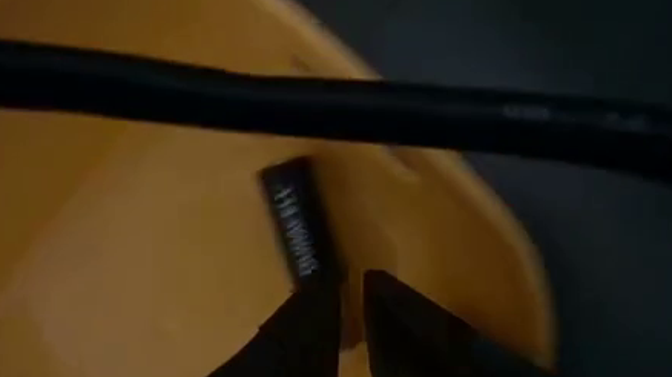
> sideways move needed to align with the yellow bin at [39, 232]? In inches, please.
left by 3.0 inches
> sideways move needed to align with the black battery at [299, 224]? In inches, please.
left by 0.4 inches
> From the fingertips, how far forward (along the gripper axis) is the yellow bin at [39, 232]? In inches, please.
~0.7 inches
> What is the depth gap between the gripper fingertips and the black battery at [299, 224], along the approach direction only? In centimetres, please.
~1.1 centimetres
